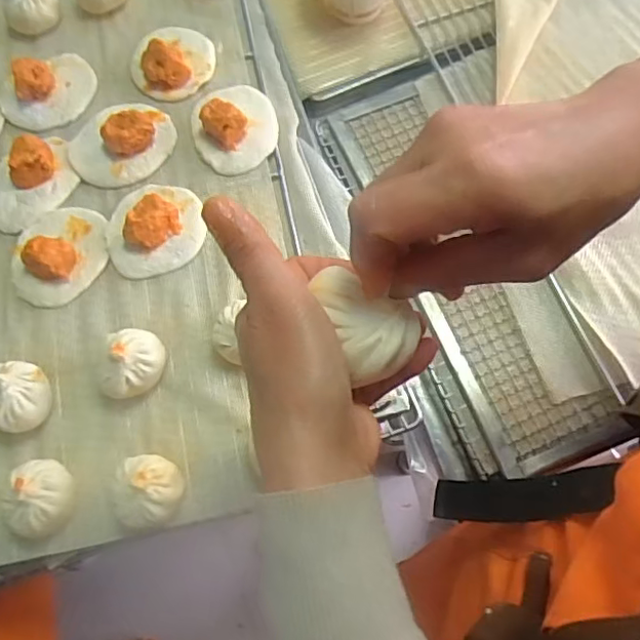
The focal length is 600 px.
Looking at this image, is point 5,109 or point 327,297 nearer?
point 327,297

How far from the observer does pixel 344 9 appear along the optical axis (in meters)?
0.643

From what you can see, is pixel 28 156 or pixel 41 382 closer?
pixel 41 382

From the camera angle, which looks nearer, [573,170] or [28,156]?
[573,170]

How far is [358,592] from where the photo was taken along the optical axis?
0.214 meters

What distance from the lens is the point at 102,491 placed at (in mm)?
473

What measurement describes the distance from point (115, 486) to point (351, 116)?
41.6 centimetres

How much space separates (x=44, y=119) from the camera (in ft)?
1.940

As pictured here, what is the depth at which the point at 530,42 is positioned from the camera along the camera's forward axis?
61.8cm

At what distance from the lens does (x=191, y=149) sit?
1.893 ft

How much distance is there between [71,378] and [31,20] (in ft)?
1.245

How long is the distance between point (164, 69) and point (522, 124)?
17.97 inches

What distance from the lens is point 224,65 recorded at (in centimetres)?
61.1

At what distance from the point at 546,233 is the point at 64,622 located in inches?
47.27

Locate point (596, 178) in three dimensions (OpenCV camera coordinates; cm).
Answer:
(10.1, -5.1, 21.9)

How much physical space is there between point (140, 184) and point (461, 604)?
1.552 feet

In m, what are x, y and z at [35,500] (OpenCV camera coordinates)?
(-0.209, 0.132, 0.442)

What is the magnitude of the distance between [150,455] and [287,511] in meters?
0.281

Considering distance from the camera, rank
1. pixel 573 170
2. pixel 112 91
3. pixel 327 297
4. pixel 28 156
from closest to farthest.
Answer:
pixel 573 170, pixel 327 297, pixel 28 156, pixel 112 91

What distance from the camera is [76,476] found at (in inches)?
18.69

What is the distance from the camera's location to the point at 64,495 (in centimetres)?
45.5

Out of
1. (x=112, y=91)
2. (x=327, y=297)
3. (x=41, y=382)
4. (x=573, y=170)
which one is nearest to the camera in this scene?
(x=573, y=170)

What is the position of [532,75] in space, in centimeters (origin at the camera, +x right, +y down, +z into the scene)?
(21.4, -24.6, 60.6)
